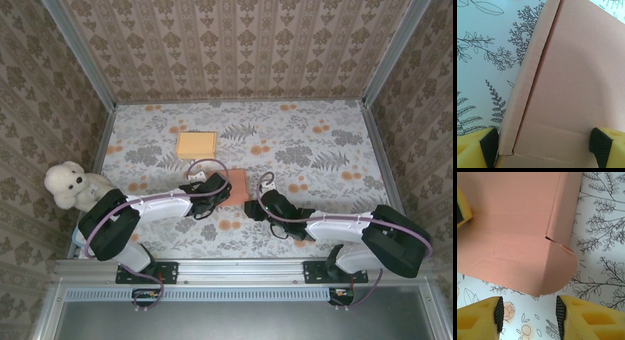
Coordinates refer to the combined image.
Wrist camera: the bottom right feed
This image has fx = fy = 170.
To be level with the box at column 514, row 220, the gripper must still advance 2.1 inches.
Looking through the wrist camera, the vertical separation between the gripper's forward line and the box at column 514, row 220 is 1.3 inches up.
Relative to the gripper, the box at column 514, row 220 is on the left.
